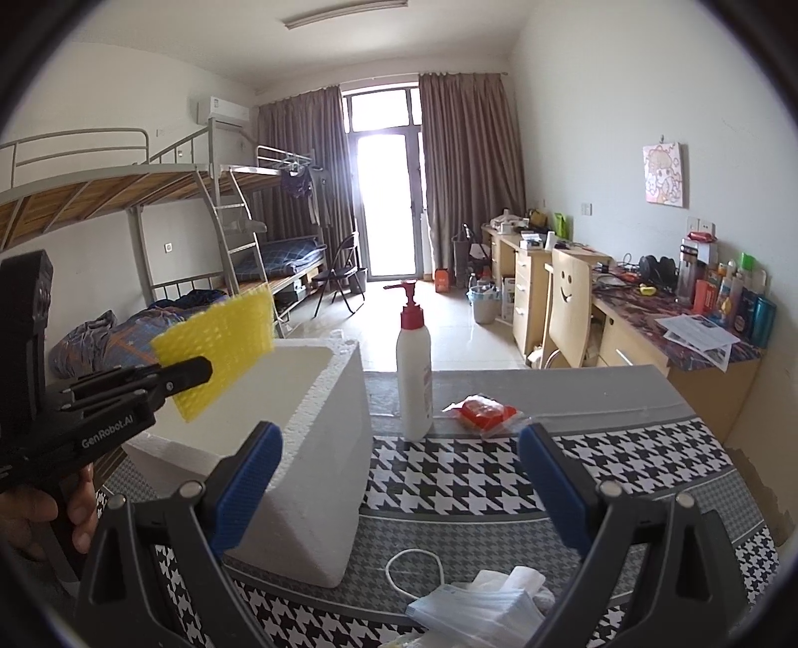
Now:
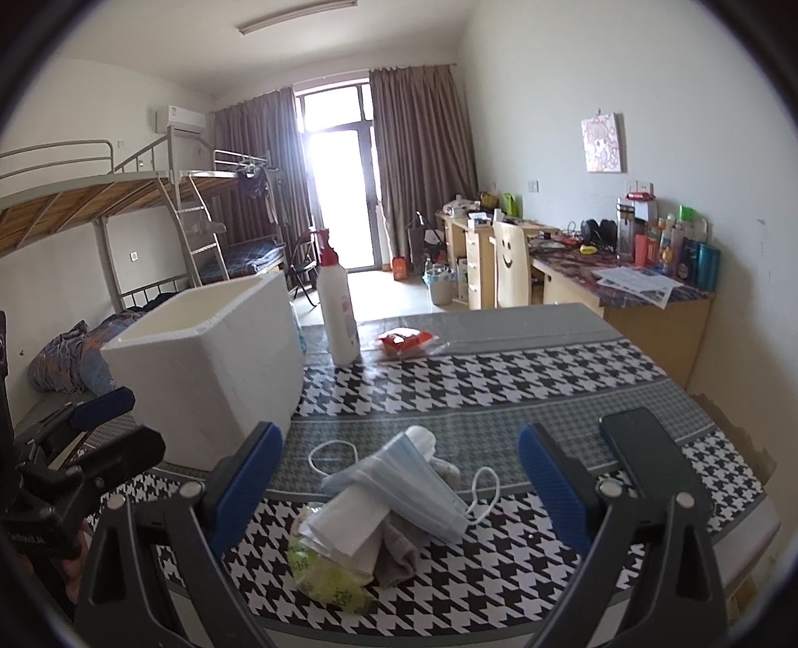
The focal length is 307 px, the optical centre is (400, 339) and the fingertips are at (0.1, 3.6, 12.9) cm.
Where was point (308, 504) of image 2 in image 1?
[389, 626]
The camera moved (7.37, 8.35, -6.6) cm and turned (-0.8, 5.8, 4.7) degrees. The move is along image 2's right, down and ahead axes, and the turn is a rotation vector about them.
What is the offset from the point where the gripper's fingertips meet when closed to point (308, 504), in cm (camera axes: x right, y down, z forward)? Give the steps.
In image 1: (389, 626)
Lens distortion: too large to triangulate
Depth ≈ 21.1 cm
Right of the camera ≈ -7.3 cm
Down from the camera ≈ 13.1 cm
Offset = (right, down, depth) − fingertips = (-7.3, 13.1, 21.1) − (0.1, 3.6, 12.9) = (-7.4, 9.5, 8.2) cm
Would the fingertips close on that exact spot? no
